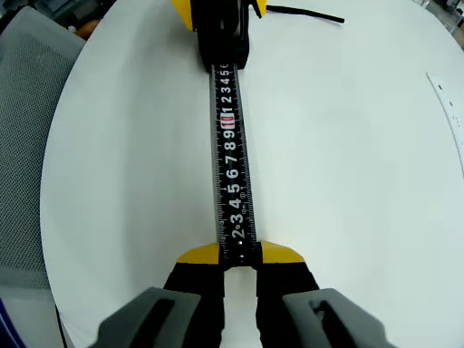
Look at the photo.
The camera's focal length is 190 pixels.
Teleop here, how wide is the tape measure located at x=233, y=193 so I can set the jaws? Round it.

About 0.02 m

